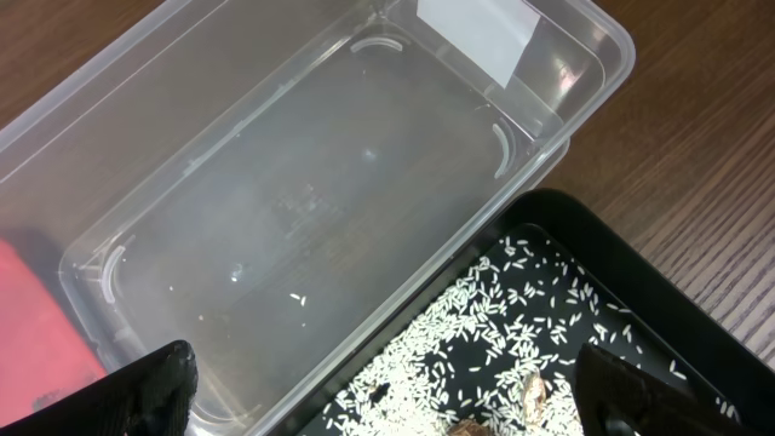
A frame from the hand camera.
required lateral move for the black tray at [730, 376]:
right
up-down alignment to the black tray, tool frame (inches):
down: 4
